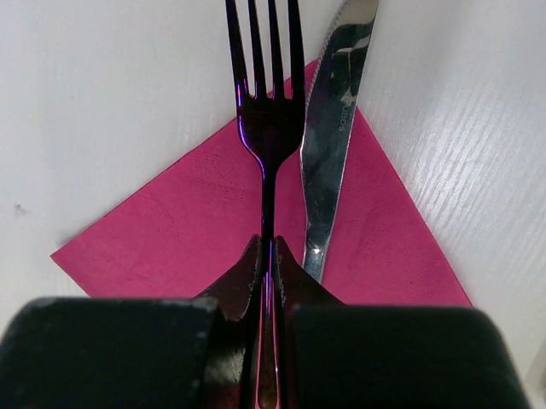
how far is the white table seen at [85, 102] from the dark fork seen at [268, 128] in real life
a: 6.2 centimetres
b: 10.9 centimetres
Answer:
b
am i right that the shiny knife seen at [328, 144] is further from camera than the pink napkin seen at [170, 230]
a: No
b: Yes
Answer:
a
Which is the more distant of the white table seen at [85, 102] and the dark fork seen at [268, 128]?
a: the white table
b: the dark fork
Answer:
a
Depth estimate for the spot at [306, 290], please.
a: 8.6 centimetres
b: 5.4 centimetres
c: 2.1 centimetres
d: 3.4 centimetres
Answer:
a
